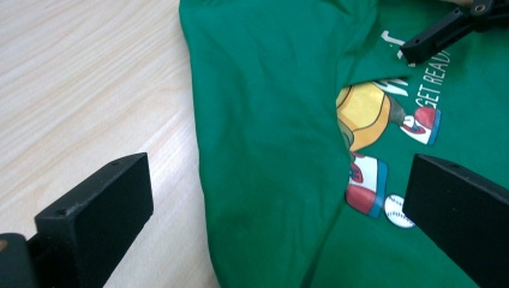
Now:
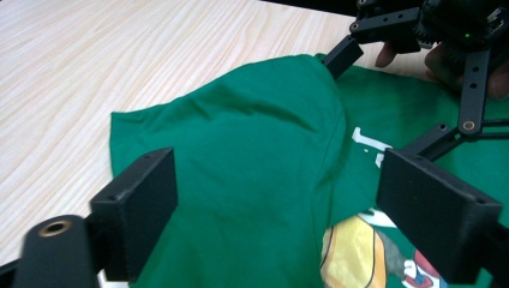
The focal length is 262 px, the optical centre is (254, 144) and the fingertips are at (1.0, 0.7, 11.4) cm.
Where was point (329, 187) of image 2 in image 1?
[352, 60]
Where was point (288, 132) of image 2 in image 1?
[326, 10]
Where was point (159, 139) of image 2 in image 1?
[220, 13]
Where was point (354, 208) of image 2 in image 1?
[372, 77]
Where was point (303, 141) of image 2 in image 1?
[337, 17]
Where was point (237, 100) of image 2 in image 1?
out of view
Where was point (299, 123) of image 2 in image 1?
[337, 5]
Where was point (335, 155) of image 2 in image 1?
[362, 36]
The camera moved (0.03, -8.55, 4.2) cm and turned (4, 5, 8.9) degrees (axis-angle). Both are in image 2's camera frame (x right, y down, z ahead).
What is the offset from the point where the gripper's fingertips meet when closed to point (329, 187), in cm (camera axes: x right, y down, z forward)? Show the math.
In image 1: (352, 60)
Lens distortion: small
With the camera's turn undone = (352, 60) rotated by (-4, -5, -8.9) degrees = (313, 70)
Shift in y = 70 - 187 = -117 px
Pixels from centre = 70 - 144 = -74 px
Depth = (focal length * move down - pixels from centre * move ahead) / shift = (262 * (-8.55) - (-74) * 4.2) / (-117) = (-2240.1 - (-310.8)) / (-117) = -1929.3 / (-117) = 16.5 cm
Right of the camera = (x - centre x) * depth / focal length = (329 - 254) * 16.5 / 262 = 4.7 cm
Down from the camera = (y - centre y) * depth / focal length = (187 - 144) * 16.5 / 262 = 2.7 cm
Offset = (right, down, depth) - fingertips = (4.7, 2.7, 16.5) - (1.0, 0.7, 11.4) = (3.7, 2.0, 5.1) cm
Between the fingers? no
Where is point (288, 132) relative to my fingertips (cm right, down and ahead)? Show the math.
In image 1: (326, 10)
Lens distortion: small
With the camera's turn undone = (326, 10) rotated by (-4, -5, -8.9) degrees = (281, 27)
Shift in y = 27 - 132 = -105 px
Pixels from centre = 27 - 144 = -117 px
Depth = (focal length * move down - pixels from centre * move ahead) / shift = (262 * (-8.55) - (-117) * 4.2) / (-105) = (-2240.1 - (-491.4)) / (-105) = -1748.7 / (-105) = 16.7 cm
Right of the camera = (x - centre x) * depth / focal length = (288 - 254) * 16.7 / 262 = 2.2 cm
Down from the camera = (y - centre y) * depth / focal length = (132 - 144) * 16.7 / 262 = -0.8 cm
Offset = (right, down, depth) - fingertips = (2.2, -0.8, 16.7) - (1.0, 0.7, 11.4) = (1.2, -1.5, 5.3) cm
Between the fingers? no
